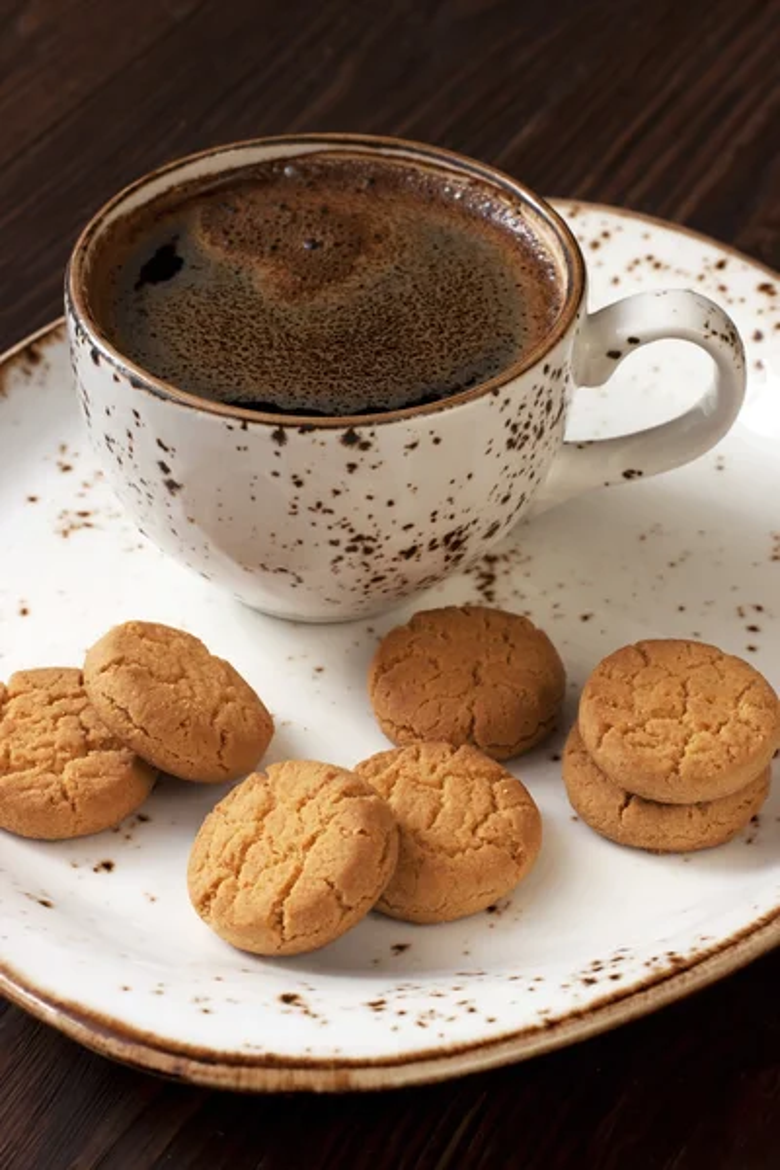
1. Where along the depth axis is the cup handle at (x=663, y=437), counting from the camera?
around 43.4 cm
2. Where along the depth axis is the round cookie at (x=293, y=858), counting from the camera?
around 37.3 cm
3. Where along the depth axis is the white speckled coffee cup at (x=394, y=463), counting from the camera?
around 39.4 cm
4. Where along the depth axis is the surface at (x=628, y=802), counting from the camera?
around 39.2 cm
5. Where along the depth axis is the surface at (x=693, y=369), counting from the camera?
around 48.0 cm
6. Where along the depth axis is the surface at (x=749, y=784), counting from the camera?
around 39.2 cm
